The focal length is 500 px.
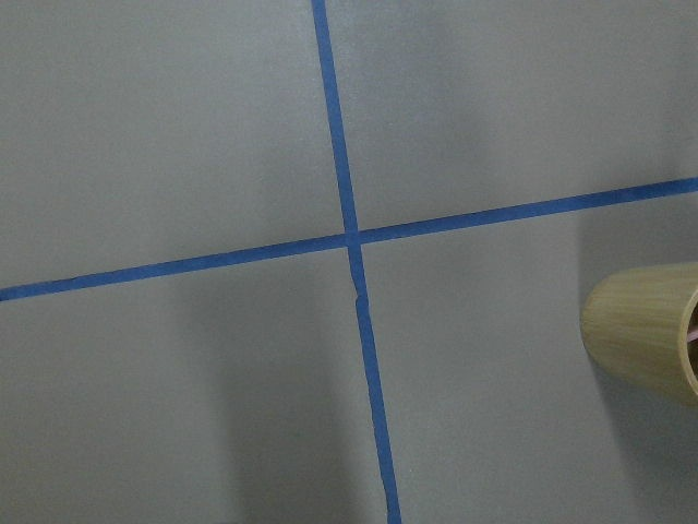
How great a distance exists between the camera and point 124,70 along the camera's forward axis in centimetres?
39.3

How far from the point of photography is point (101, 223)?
391mm

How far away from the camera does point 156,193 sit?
389mm

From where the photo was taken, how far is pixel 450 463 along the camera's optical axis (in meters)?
0.367

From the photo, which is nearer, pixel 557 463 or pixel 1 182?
pixel 557 463

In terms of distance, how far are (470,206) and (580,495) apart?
22.1 centimetres

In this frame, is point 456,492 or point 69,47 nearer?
point 456,492

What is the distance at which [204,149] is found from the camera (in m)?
0.387

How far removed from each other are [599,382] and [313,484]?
8.68 inches

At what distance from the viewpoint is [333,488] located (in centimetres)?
37.3

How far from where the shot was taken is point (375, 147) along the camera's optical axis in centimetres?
37.8

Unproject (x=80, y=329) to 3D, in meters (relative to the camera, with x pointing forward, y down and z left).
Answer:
(0.390, 0.053, 0.209)

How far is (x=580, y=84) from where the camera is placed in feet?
1.207

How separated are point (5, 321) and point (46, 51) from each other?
0.216 meters

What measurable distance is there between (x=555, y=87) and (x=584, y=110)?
0.087 feet

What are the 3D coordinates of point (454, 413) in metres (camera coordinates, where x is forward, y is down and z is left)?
(0.368, 0.111, -0.076)

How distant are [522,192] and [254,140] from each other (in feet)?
0.669

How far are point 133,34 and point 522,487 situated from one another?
0.450 m

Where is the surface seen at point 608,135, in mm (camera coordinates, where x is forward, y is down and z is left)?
(365, -90, -187)

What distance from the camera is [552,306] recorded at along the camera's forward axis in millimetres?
365
